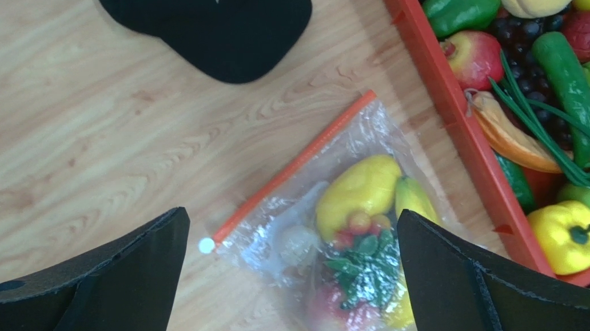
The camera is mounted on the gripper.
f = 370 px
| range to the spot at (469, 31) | 16.3 inches |
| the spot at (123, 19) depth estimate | 16.4 inches |
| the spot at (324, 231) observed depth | 16.6 inches |
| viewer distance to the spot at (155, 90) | 17.6 inches |
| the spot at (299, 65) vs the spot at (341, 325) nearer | the spot at (341, 325) |
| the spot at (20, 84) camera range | 17.1 inches |
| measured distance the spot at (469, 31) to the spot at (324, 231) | 11.0 inches |
